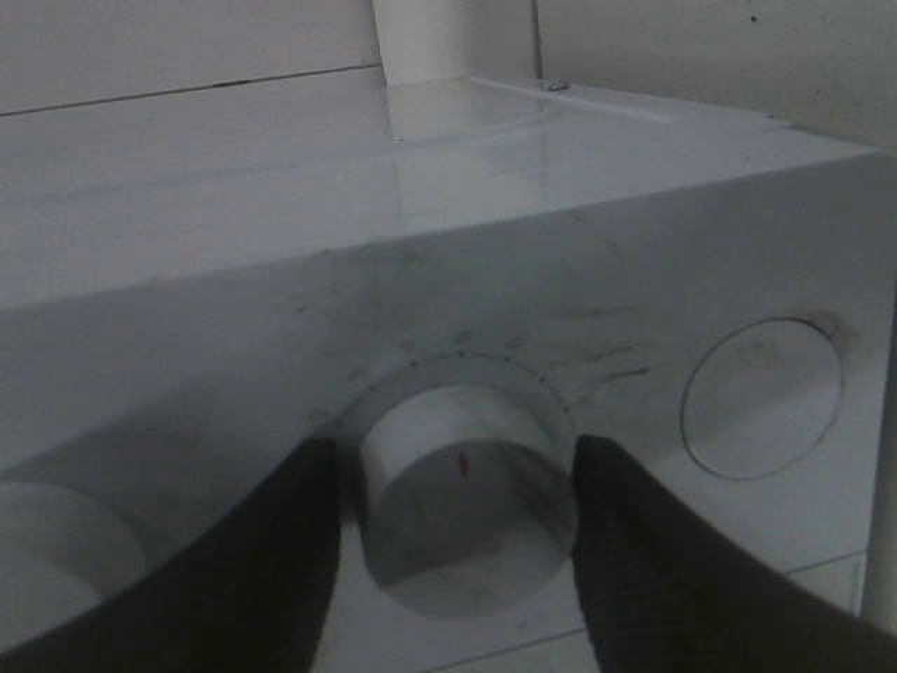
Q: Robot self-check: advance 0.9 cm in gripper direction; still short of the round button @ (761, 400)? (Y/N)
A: Y
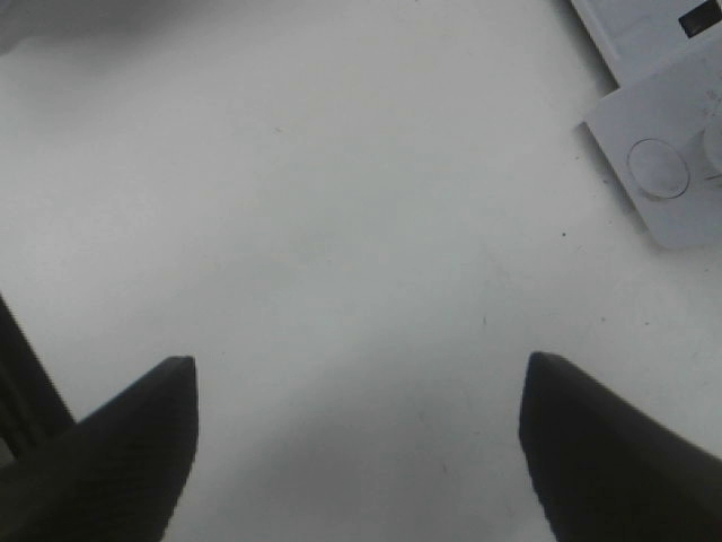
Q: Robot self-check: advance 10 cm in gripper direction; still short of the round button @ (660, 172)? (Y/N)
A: Y
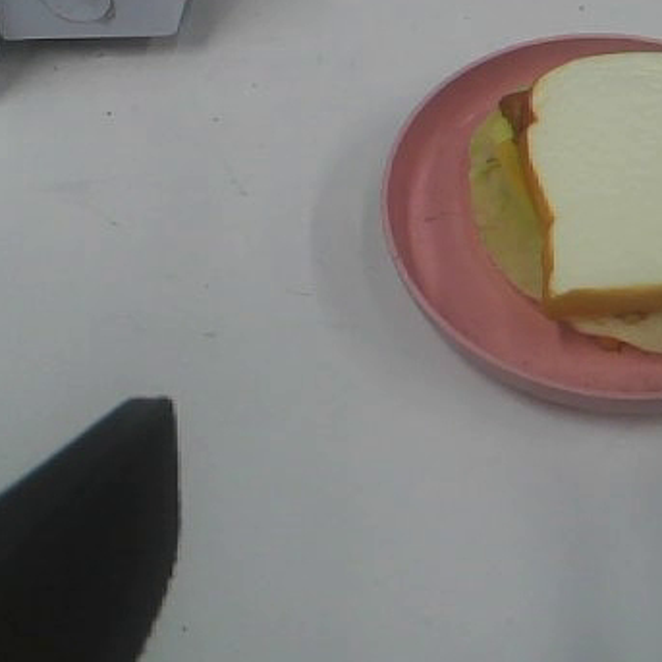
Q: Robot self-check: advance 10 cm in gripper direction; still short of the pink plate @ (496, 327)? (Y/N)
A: Y
